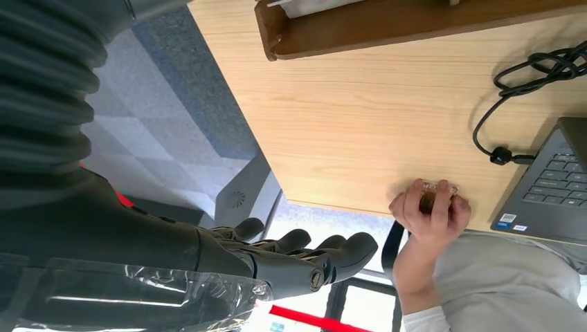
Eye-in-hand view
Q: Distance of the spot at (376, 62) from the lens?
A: Maybe 12.6 inches.
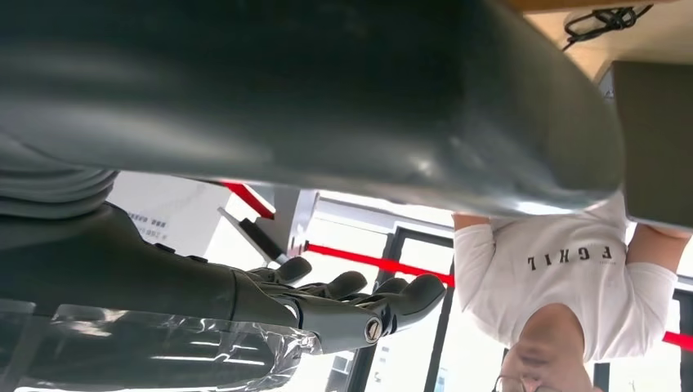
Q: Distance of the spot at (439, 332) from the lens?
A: Maybe 137.0 inches.
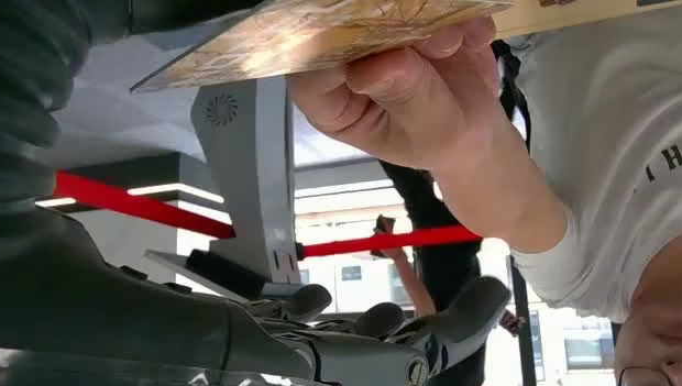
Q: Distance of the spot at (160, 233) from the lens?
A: Maybe 133.1 inches.
